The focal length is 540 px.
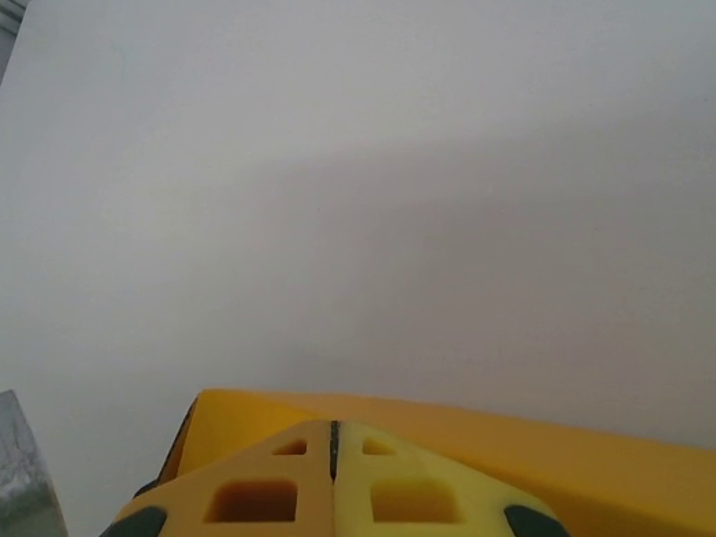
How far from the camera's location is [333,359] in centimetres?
23.4

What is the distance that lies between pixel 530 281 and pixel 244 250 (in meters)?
0.151

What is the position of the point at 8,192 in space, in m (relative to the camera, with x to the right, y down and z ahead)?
(-0.327, -0.071, 0.480)

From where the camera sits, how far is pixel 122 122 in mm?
395

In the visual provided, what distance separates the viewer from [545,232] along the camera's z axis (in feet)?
0.650

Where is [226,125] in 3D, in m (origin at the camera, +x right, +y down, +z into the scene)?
(-0.081, -0.088, 0.321)

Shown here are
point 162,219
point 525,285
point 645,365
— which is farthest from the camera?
point 162,219

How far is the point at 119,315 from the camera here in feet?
1.084

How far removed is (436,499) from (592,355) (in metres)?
0.125

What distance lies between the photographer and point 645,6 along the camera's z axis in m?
0.199

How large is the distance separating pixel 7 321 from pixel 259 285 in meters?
0.273

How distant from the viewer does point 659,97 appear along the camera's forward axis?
188 millimetres

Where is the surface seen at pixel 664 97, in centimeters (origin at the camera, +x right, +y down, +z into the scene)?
(10.7, -5.9, 18.7)

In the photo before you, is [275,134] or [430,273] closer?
[430,273]

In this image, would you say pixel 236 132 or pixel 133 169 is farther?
pixel 133 169

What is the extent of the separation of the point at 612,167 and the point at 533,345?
69mm

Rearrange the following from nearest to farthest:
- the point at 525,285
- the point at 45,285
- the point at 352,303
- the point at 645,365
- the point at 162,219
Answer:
the point at 645,365, the point at 525,285, the point at 352,303, the point at 162,219, the point at 45,285

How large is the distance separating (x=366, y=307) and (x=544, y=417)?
3.28 inches

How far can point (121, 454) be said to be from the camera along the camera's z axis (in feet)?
0.965

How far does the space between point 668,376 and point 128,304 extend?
0.289 m

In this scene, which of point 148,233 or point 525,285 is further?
point 148,233

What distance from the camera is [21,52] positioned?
56.5cm

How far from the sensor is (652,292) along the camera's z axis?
0.572ft
